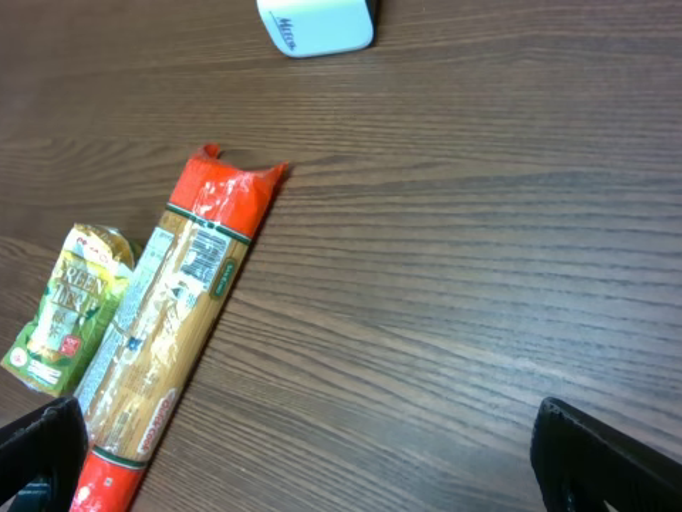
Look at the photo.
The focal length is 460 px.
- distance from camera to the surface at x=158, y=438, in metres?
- Roughly 0.331 m
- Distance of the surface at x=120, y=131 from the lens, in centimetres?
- Roughly 46.4 cm
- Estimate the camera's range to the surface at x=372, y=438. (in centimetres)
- Roughly 28.7 cm
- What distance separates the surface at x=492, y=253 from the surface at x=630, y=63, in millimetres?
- Roughly 149 mm
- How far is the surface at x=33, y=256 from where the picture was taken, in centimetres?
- Roughly 45.4 cm
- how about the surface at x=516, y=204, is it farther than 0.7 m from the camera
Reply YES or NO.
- NO
